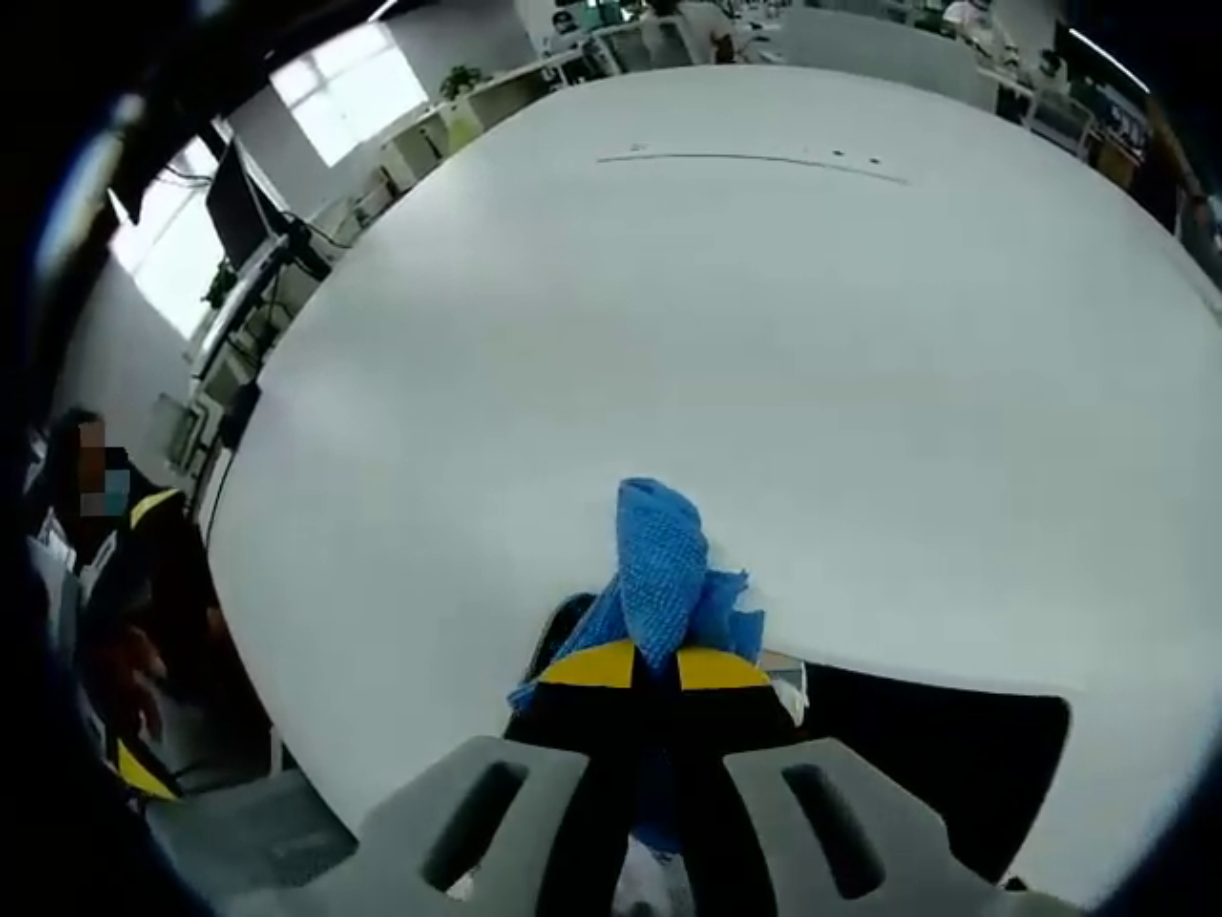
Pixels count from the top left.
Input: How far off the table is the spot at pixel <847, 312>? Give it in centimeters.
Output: It's 0.0 cm up.
